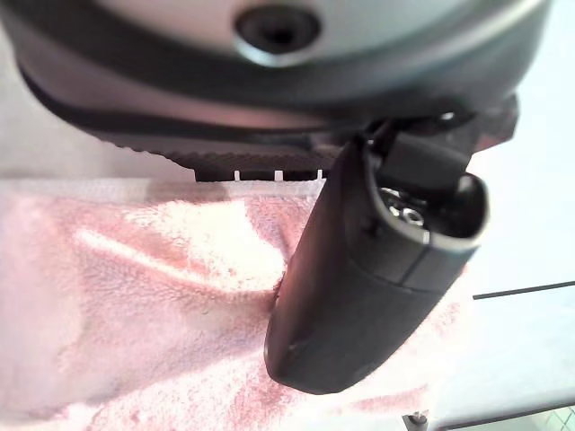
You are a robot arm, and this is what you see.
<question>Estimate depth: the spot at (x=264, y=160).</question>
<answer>Depth: 8.7 cm.</answer>
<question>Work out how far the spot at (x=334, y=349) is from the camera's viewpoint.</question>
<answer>Roughly 7.2 cm.</answer>
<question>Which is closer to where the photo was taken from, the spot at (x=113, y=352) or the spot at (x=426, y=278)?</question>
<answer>The spot at (x=426, y=278), I think.</answer>
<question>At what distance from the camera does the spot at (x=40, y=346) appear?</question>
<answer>It's 12.5 cm away.</answer>
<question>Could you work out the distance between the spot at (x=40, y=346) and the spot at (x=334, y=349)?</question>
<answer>14.1 cm</answer>
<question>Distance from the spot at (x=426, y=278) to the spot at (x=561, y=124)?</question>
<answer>It's about 21.4 cm.</answer>
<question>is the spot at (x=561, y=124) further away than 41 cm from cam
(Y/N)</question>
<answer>N.</answer>
